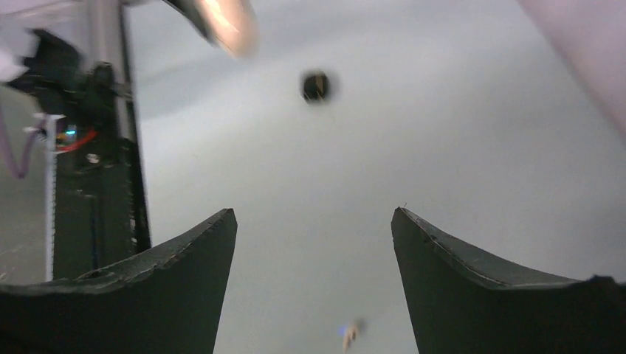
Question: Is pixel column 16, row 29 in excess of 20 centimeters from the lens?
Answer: Yes.

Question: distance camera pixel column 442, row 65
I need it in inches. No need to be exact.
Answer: Around 21 inches.

